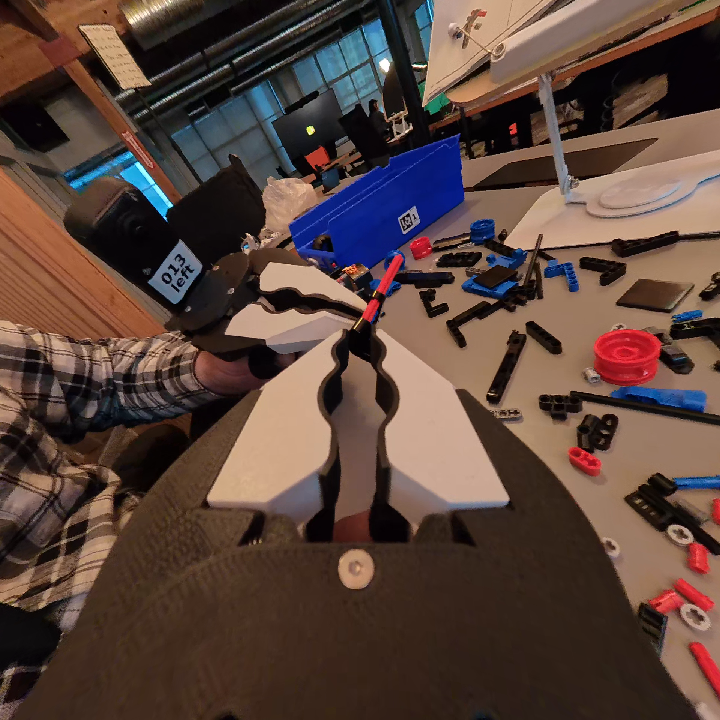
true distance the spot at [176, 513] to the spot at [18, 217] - 77.1 cm
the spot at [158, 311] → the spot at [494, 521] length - 522.0 cm
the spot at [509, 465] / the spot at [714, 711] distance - 12.2 cm
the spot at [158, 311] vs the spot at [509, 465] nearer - the spot at [509, 465]
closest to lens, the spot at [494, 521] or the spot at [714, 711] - the spot at [494, 521]
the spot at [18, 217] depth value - 52.1 cm
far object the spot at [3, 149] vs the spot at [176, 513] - the spot at [3, 149]
